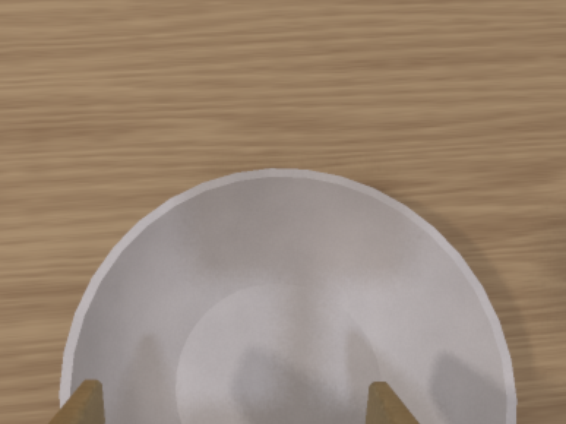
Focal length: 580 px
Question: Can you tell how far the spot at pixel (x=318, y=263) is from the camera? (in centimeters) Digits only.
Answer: 21.3

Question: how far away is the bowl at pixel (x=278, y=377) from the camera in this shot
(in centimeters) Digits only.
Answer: 20.2

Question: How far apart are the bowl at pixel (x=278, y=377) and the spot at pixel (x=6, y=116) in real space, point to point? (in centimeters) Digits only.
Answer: 14.9

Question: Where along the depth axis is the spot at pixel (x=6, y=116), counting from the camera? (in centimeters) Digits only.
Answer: 22.9

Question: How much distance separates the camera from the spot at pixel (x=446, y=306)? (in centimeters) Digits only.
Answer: 19.7

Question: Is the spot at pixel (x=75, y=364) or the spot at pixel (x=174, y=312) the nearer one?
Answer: spot at pixel (x=75, y=364)

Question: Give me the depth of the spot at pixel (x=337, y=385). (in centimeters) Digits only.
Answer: 20.4

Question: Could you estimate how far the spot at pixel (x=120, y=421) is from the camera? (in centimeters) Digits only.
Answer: 17.7

